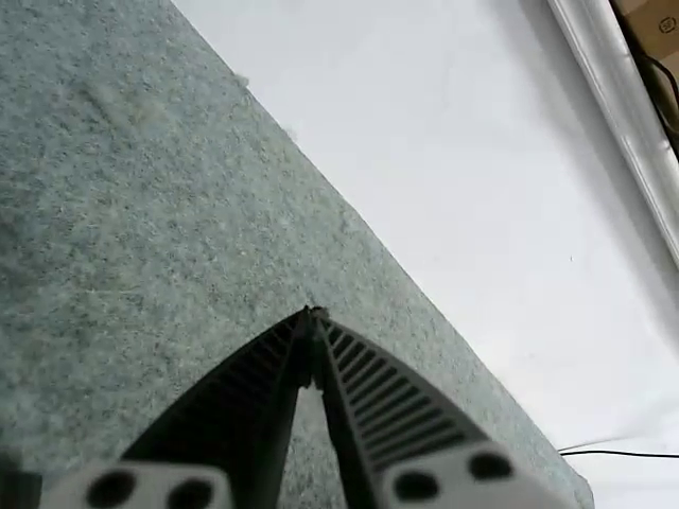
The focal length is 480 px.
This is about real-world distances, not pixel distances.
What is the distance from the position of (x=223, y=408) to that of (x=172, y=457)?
0.02 metres

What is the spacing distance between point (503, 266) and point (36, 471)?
0.46 m

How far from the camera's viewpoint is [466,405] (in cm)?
49.2

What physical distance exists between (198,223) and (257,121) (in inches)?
6.06

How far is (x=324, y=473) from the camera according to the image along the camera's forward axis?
0.28 meters

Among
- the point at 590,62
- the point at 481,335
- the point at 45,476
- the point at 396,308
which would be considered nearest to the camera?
the point at 45,476

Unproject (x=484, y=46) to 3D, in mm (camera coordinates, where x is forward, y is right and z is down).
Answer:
(395, 118, -173)

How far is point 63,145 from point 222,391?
0.20m

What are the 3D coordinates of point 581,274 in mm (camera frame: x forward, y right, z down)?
(518, 260, 19)

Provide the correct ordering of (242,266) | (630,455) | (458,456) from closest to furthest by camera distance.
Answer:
(458,456), (242,266), (630,455)

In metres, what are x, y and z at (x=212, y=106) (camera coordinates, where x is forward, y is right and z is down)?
(0.362, -0.096, -0.113)

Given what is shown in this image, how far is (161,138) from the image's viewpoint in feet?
0.98

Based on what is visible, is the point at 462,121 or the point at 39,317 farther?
the point at 462,121

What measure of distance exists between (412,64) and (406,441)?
38.1 centimetres

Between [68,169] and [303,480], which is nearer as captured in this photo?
[68,169]

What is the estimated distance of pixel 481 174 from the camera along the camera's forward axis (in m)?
0.46

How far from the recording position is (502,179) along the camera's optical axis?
46.1 centimetres

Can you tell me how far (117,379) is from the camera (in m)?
0.20

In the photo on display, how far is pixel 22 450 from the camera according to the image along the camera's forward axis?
0.16 metres

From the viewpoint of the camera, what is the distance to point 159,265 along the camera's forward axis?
9.83 inches

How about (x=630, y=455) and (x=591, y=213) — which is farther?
(x=630, y=455)

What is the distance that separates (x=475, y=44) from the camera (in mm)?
394

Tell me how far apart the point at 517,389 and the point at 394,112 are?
40.7 cm
